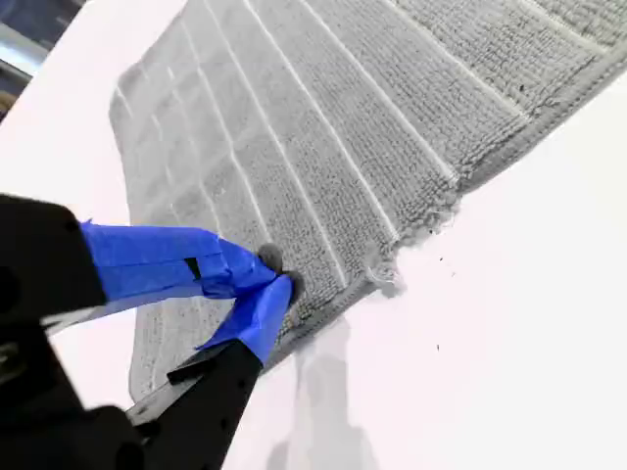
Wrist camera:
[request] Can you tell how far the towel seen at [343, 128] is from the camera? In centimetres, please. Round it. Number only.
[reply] 17
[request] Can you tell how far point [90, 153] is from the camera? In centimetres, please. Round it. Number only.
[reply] 36
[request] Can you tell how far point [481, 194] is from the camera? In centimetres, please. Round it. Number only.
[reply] 13
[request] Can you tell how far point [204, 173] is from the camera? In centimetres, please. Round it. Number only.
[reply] 23
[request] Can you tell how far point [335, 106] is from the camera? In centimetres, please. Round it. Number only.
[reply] 18
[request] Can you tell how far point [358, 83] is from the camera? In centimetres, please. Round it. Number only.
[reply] 18
